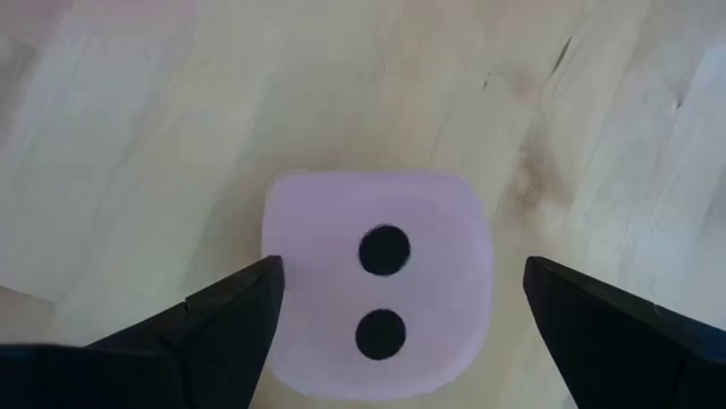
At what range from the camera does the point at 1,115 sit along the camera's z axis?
0.172 m

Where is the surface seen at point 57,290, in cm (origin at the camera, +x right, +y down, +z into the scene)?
(-15.5, 4.1, 18.2)

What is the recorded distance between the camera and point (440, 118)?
0.212 meters

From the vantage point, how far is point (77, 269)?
18.3 cm

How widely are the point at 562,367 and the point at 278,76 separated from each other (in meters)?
0.178

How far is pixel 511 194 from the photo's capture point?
223 millimetres

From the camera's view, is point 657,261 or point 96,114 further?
point 657,261

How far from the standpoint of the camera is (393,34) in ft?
0.666

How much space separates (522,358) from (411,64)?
194mm

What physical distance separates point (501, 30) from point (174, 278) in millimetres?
231

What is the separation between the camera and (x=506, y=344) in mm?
230

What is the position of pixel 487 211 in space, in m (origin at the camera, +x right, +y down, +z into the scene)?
(0.073, 0.003, 0.221)

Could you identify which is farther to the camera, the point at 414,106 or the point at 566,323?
the point at 414,106

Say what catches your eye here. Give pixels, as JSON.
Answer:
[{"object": "die", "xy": [399, 266]}]

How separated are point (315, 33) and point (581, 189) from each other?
18.6cm

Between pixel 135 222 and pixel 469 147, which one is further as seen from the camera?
pixel 469 147

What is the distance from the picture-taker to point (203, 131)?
0.189m

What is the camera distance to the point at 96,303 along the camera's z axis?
0.610 feet
